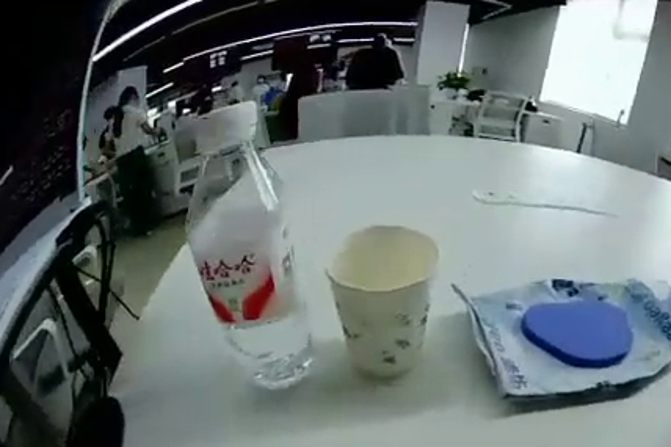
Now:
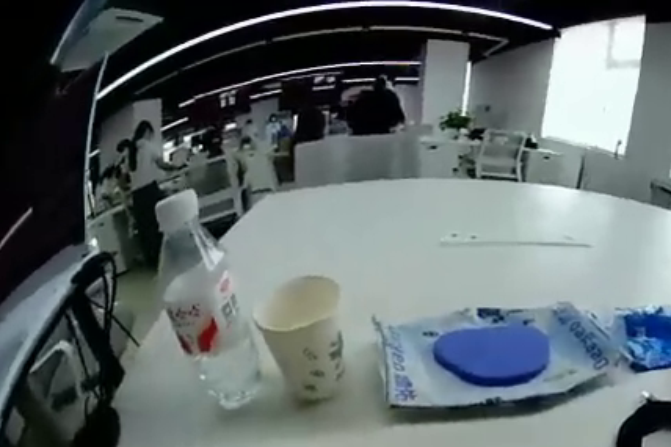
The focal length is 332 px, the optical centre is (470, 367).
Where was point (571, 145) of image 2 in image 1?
[571, 110]
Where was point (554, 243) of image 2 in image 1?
[589, 211]
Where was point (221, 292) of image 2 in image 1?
[283, 239]
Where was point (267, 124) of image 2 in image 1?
[254, 86]
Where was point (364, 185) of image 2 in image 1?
[376, 140]
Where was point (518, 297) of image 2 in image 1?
[574, 264]
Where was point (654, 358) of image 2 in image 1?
out of view
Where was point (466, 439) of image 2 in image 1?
[568, 416]
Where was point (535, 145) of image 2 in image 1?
[535, 108]
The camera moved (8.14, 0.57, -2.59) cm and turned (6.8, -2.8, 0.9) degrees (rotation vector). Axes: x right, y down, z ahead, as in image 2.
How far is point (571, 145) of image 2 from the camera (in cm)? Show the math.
Match in image 1: (571, 110)
Lens distortion: too large to triangulate
Estimated depth: about 318.7 cm
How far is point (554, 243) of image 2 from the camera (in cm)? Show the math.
Match in image 1: (589, 211)
Lens distortion: too large to triangulate
Estimated depth: about 56.6 cm
